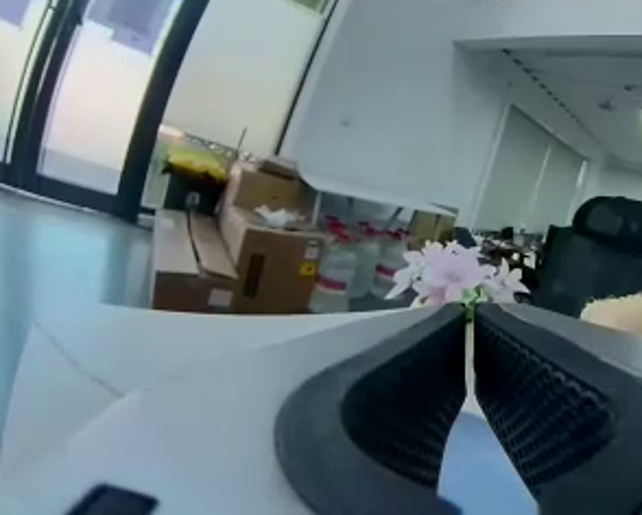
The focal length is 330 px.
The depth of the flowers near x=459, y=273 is 0.47 metres.
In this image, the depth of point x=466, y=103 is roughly 2.84 metres.
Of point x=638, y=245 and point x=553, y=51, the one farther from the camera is point x=553, y=51.
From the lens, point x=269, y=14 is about 2.18 metres away.
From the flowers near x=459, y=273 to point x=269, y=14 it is 2.57 metres.
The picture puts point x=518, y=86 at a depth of 3.01 metres.
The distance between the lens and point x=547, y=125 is 3.52 metres.
